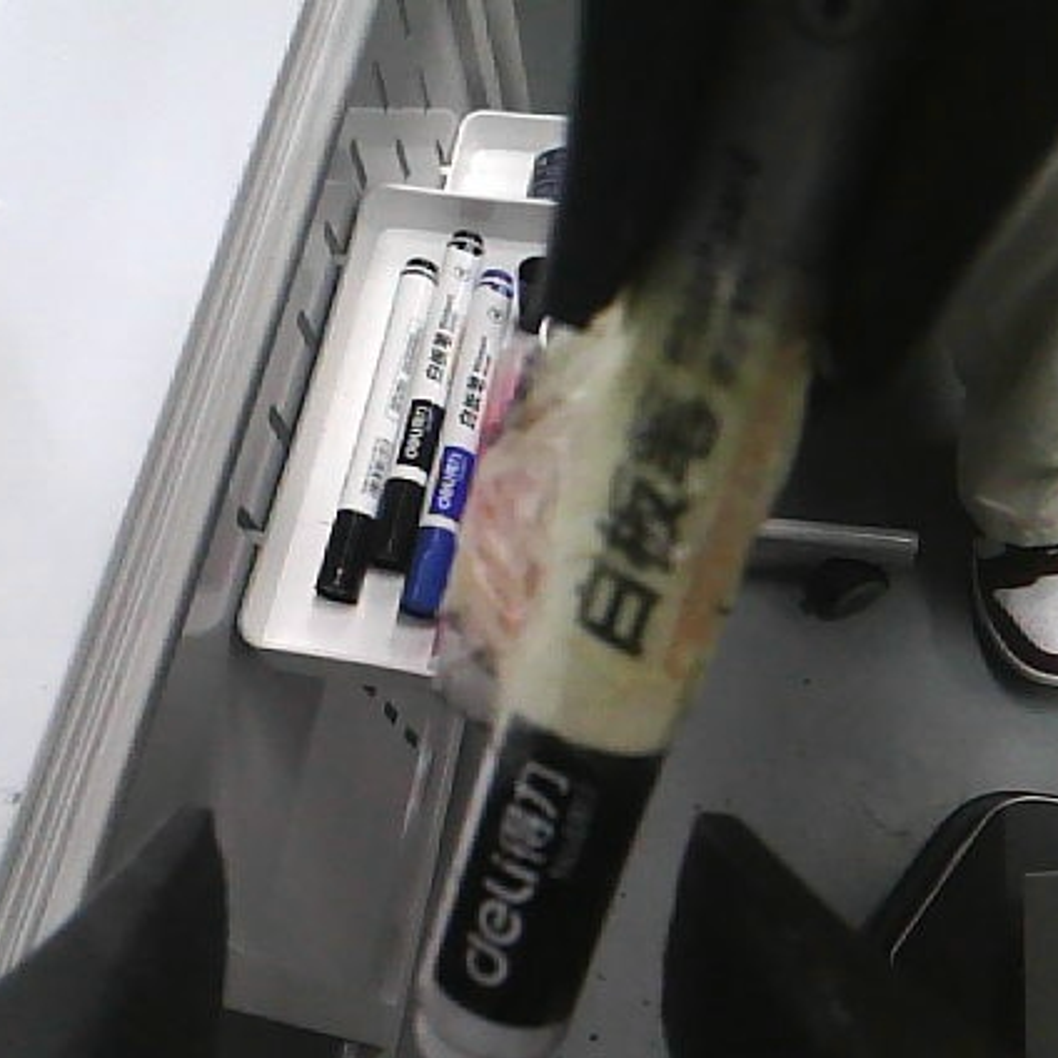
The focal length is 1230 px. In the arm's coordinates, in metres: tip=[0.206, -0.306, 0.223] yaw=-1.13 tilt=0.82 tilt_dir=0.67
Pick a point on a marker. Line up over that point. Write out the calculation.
Marker: at (343, 567)
Going straight down, the gripper lands at: (443, 899)
Offset right in the image ≈ -0.092 m
Offset up in the image ≈ 0.156 m
Image right, in the arm's axes = (cos(yaw), sin(yaw)) = (cos(-1.13), sin(-1.13)) = (0.427, -0.904)
Image up, in the arm's axes = (-sin(yaw), cos(yaw)) = (0.904, 0.427)
Move = offset right × image right + offset up × image up = -0.092 × (0.427, -0.904) + 0.156 × (0.904, 0.427) = (0.102, 0.150) m
Target = tip + move = (0.206, -0.306) + (0.102, 0.150) = (0.308, -0.156) m
Distance to move = √(0.102² + 0.150²) = 0.181 m
Lined up before moving (within 0.02 m)? 0.181 ≥ 0.02, so no
